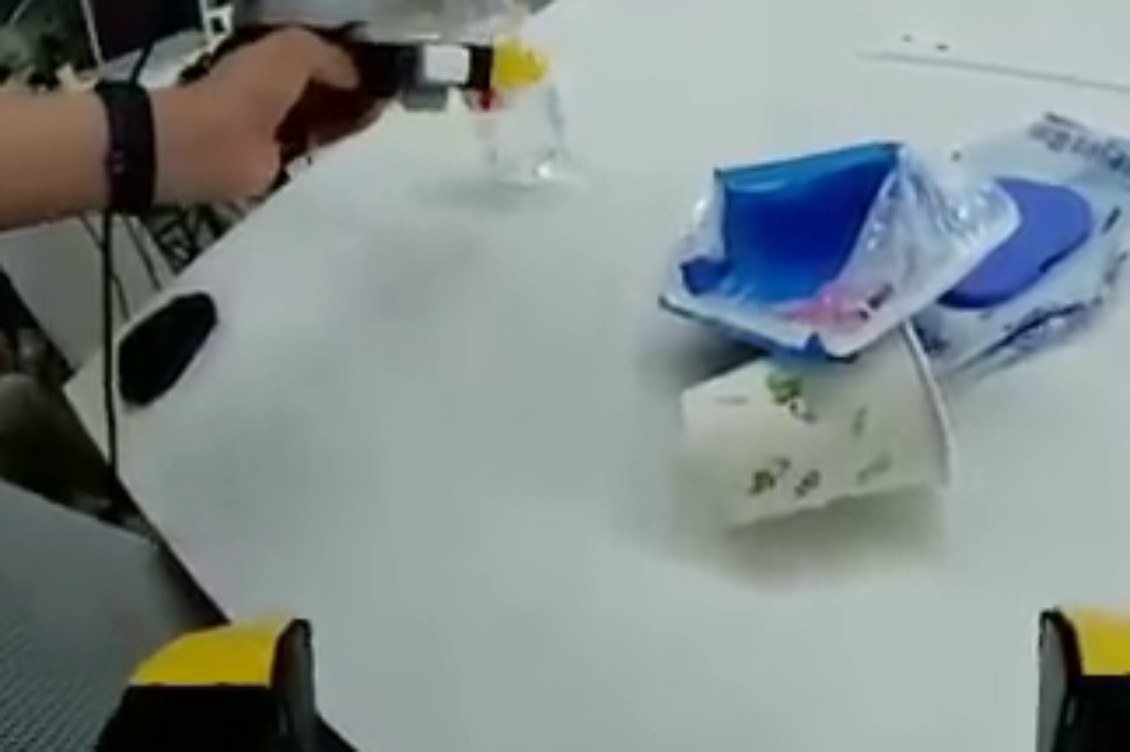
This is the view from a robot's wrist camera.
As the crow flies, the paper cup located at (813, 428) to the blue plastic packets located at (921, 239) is 0.069 meters.
